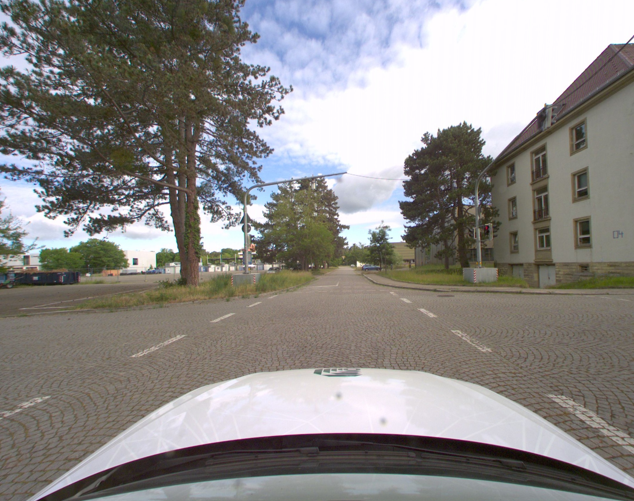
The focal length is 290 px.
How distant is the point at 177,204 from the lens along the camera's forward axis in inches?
727

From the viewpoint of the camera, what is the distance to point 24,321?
9.86 m

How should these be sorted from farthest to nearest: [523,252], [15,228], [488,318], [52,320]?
[15,228]
[523,252]
[52,320]
[488,318]

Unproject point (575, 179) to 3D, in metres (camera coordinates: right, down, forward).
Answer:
(19.28, -5.20, 20.35)

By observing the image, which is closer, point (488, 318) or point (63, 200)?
point (488, 318)

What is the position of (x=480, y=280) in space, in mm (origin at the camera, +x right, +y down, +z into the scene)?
(9591, 1734, 16065)

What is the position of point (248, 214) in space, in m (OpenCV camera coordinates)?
(-4.19, -2.20, 18.13)

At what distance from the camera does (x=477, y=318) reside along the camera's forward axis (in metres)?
6.95

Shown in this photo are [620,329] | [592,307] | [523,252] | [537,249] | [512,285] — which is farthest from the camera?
[523,252]

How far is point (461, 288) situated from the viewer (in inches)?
599

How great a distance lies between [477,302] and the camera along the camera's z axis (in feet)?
31.3

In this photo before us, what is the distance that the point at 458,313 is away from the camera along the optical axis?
780cm

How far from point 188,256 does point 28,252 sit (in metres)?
19.4

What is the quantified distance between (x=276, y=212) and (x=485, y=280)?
44308mm

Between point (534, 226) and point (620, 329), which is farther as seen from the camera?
point (534, 226)

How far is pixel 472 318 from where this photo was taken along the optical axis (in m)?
7.01

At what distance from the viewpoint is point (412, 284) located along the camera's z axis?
18.9m

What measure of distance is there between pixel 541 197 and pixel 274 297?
2579 cm

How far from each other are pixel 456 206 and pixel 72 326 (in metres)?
37.6

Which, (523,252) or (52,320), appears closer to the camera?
(52,320)

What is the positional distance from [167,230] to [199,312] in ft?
53.7

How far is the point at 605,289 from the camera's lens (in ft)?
41.5

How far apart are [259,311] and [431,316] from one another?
544 cm
